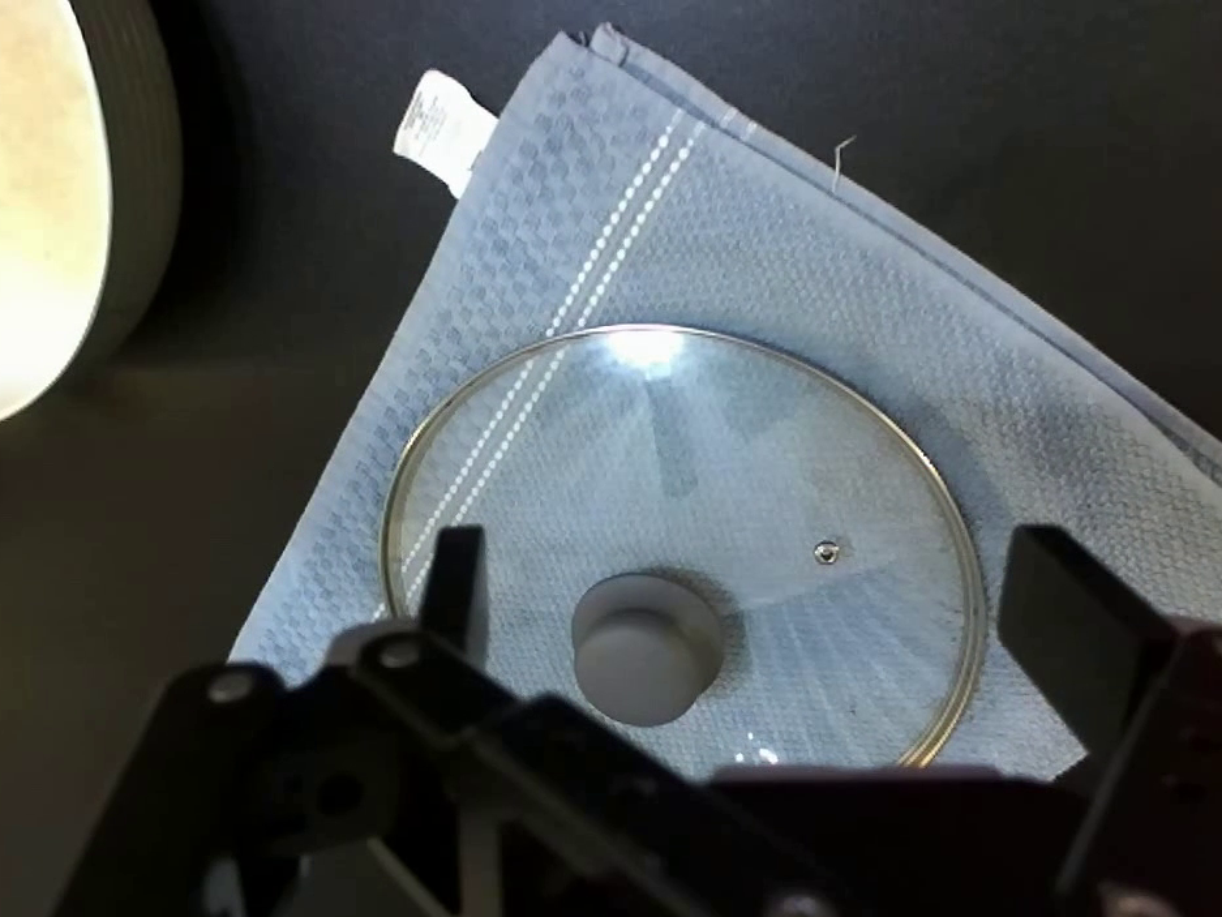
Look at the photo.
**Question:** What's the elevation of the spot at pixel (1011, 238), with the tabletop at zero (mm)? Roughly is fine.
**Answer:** It's 0 mm up.

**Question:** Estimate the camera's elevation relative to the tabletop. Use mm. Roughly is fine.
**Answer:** The camera is at 364 mm.

